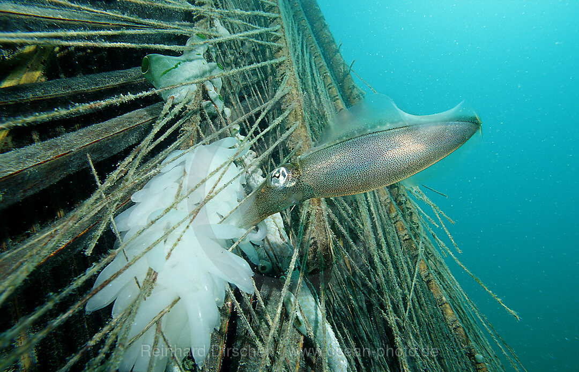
the squid at (362, 155) z-depth: 11.9 inches
the spot at (387, 146) z-depth: 11.8 inches
the spot at (12, 106) z-depth: 11.2 inches
the spot at (435, 302) z-depth: 15.9 inches
the spot at (13, 217) z-depth: 11.6 inches
